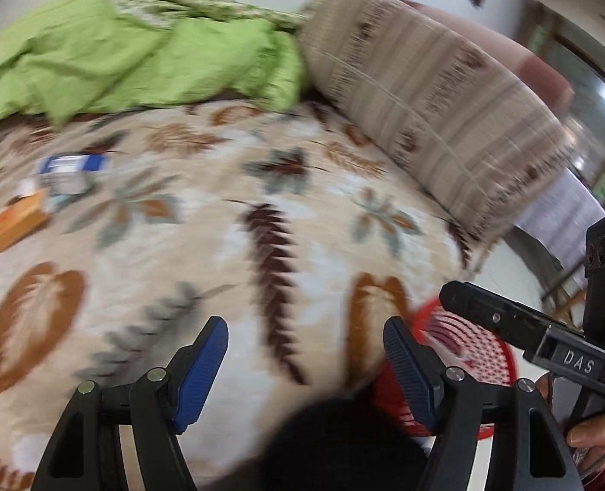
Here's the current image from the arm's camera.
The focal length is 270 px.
Q1. What's the range from the camera to the leaf-patterned bed cover at (230, 239), in cm?
A1. Approx. 29.3 cm.

Q2. How far from the camera would you say pixel (507, 92) is, in cm?
A2. Approx. 32.7 cm.

Q3. Kindly provide the distance between the green blanket at (135, 63) and pixel (394, 221). I need it in cm.
A3. Approx. 66.2 cm.

Q4. What distance separates the green blanket at (135, 63) from the camera, in cm?
A4. Approx. 41.1 cm.

Q5. What's the depth of pixel (483, 279) in this frame, in cm?
A5. Approx. 114.2 cm.

Q6. Pixel (394, 221) farther than pixel (227, 258) by, in cm?
A6. Approx. 14.3 cm.

